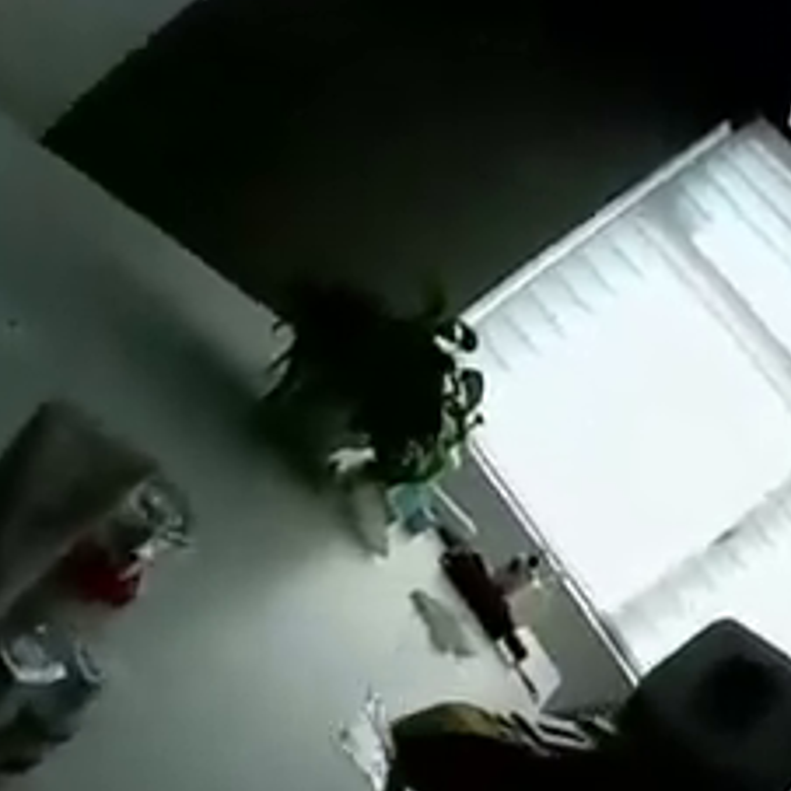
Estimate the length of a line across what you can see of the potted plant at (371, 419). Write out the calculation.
Physical size ≈ 29.3 cm
Edge pixels: (361, 481), (389, 308)
Size in the image = √((389 - 361)² + (481 - 308)²) = 175 px
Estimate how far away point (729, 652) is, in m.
0.245
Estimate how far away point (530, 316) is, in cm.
266.9
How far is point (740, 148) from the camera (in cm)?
247.6
